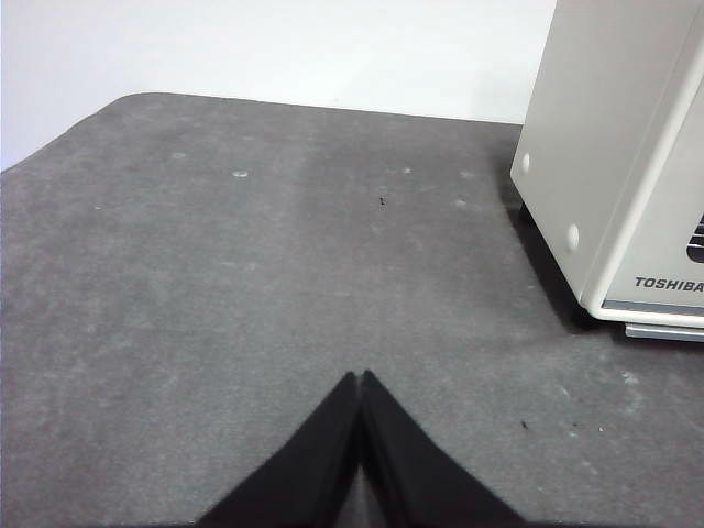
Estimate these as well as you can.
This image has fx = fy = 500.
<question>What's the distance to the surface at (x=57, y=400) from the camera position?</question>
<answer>I'd estimate 0.255 meters.</answer>
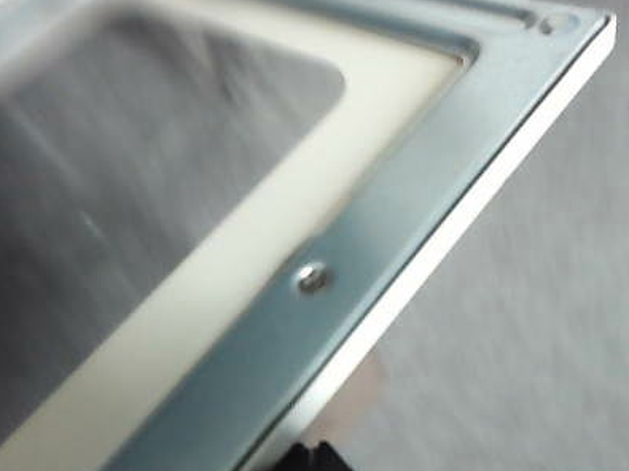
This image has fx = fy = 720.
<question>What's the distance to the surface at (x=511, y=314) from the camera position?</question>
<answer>I'd estimate 0.286 meters.</answer>
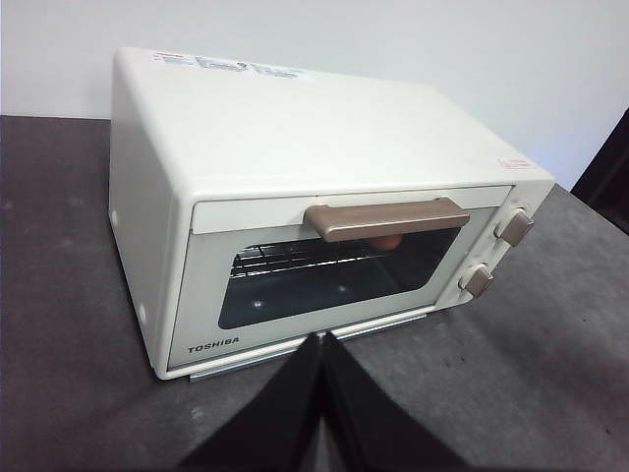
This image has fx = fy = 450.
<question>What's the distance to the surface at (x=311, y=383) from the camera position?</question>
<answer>I'd estimate 0.097 meters.</answer>
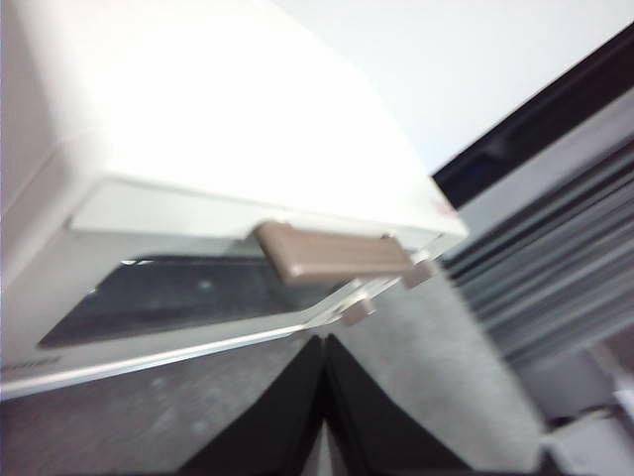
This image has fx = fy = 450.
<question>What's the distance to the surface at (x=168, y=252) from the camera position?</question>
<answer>I'd estimate 0.181 meters.</answer>
